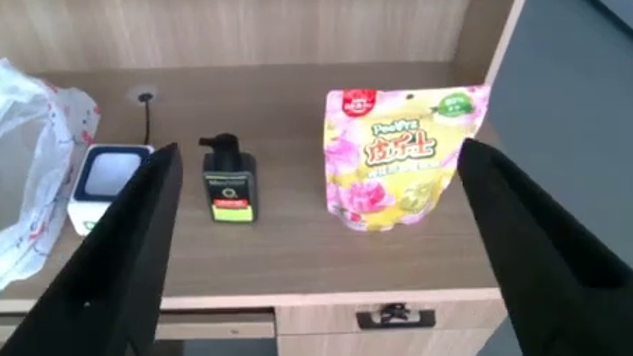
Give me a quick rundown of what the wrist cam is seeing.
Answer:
The camera looks at a wood-grain desk or shelf with several items spread across it, and two dark gripper fingers come in from the lower left and lower right. On the surface are a white plastic bag, a white boxy device with a cable behind it, a small dark pump bottle and a bright printed pouch. Below the front edge there's a drawer front with a black fitting on it.
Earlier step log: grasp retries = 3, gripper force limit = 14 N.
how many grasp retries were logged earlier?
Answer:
3 retries
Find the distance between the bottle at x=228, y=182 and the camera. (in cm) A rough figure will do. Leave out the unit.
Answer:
54
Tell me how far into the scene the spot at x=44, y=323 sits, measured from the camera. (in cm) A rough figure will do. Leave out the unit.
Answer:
7
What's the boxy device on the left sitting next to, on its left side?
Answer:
It's next to a white plastic bag with red markings.
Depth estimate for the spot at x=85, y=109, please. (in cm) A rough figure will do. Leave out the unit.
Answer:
68
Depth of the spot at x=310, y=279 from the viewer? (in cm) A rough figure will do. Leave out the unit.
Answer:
56
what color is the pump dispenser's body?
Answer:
It's black or very dark.
